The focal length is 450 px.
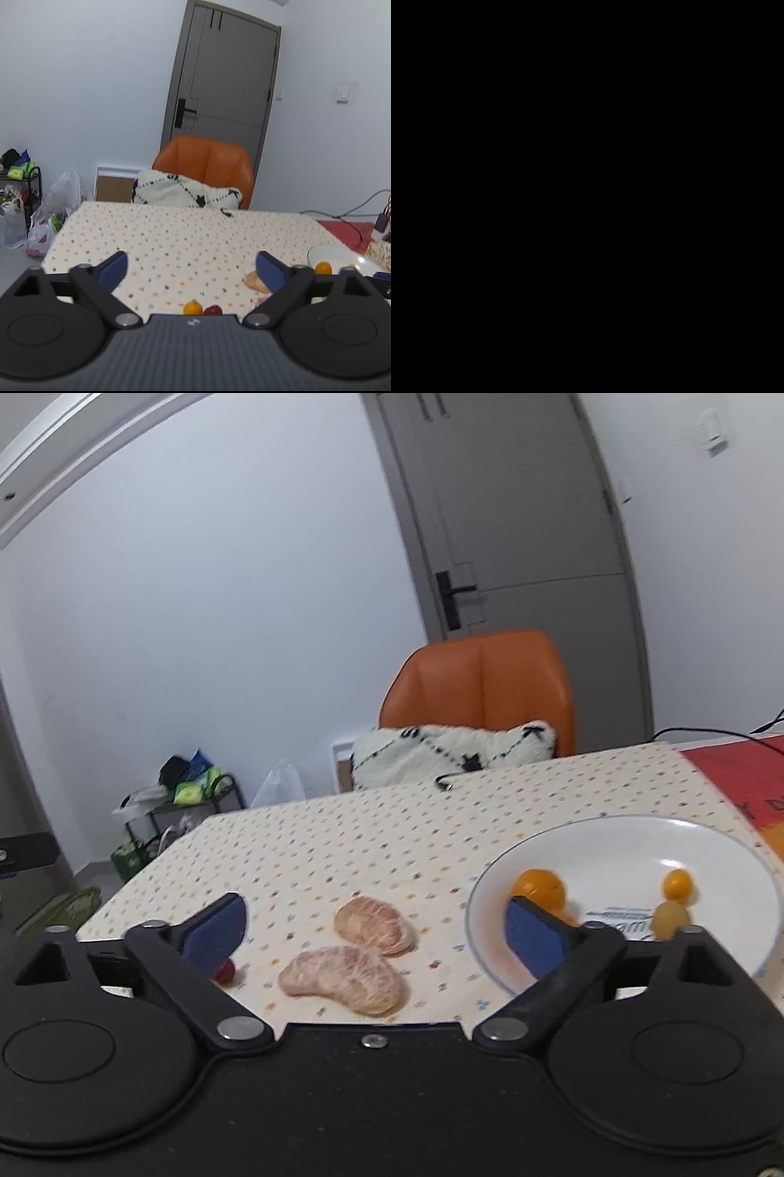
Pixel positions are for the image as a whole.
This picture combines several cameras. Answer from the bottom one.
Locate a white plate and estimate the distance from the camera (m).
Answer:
(633, 823), 0.320 m

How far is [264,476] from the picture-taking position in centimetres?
154.6

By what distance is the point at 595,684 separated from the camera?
65.72 inches

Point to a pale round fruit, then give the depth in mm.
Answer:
[670, 916], 225 mm

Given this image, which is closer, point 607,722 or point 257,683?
point 607,722

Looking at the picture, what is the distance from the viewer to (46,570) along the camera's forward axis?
1.79 metres

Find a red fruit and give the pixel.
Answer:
(224, 974)

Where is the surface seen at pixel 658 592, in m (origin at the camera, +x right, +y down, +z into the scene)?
(0.964, -0.691, 1.311)

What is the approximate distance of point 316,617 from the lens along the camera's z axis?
175.6 cm

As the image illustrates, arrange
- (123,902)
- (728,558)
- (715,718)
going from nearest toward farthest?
(123,902) < (728,558) < (715,718)

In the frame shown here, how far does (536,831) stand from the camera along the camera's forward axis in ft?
1.39

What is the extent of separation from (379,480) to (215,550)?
775mm

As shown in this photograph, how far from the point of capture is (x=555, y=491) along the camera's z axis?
55.66 inches

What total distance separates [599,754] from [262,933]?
47.7cm

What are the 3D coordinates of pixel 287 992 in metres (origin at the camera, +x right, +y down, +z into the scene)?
(-0.071, 0.144, 0.284)

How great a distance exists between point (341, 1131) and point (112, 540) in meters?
2.52

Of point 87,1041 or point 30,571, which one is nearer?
point 87,1041

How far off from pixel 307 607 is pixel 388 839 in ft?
5.00

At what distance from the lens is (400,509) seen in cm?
153.6

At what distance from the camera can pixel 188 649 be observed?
1.87m
